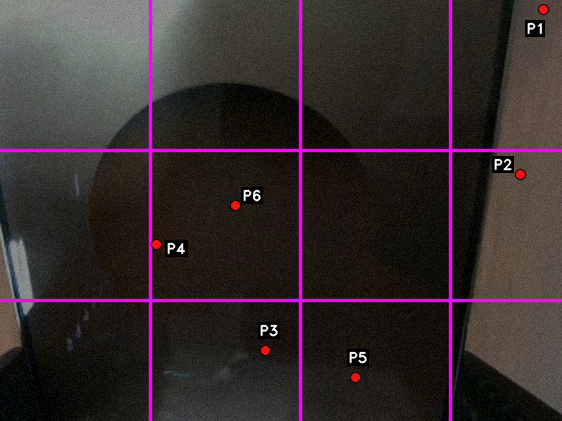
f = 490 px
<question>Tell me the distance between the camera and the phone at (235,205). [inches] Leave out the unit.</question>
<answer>3.2</answer>
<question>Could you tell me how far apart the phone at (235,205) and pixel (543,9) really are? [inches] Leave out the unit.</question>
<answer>10.7</answer>
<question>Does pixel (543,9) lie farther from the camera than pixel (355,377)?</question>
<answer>Yes</answer>
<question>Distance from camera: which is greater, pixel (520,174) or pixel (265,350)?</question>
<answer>pixel (520,174)</answer>
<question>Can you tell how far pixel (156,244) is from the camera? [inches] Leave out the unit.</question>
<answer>3.3</answer>
